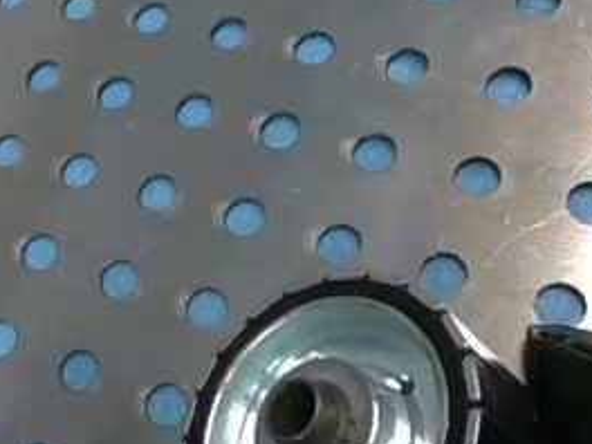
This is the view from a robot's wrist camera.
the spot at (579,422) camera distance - 9.1 cm
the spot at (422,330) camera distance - 10.6 cm
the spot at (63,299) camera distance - 17.3 cm
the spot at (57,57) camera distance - 19.9 cm
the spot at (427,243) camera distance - 16.1 cm
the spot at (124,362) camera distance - 16.4 cm
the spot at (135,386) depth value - 16.2 cm
